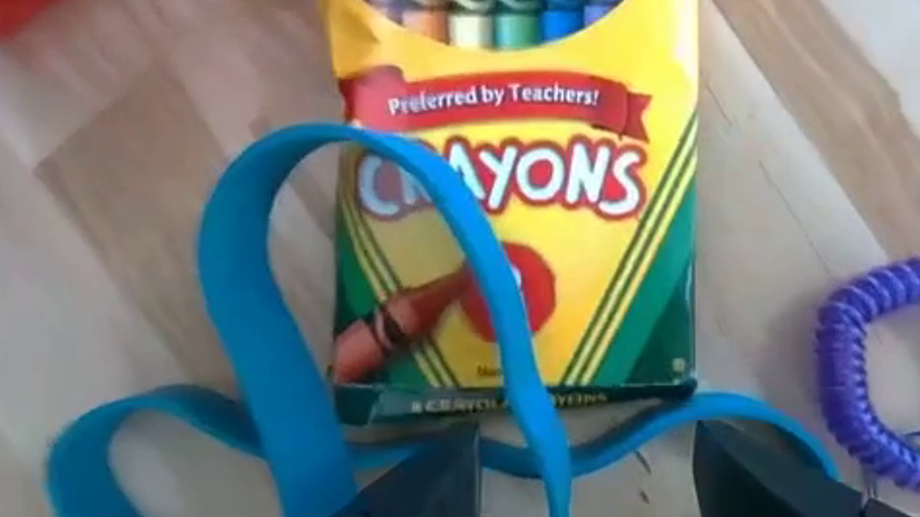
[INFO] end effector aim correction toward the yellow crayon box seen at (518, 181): Left by 1.4 centimeters, up by 4.2 centimeters
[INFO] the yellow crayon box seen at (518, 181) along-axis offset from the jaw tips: 1.7 centimeters
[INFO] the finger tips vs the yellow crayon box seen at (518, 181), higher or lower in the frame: Lower
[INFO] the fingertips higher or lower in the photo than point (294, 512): Higher
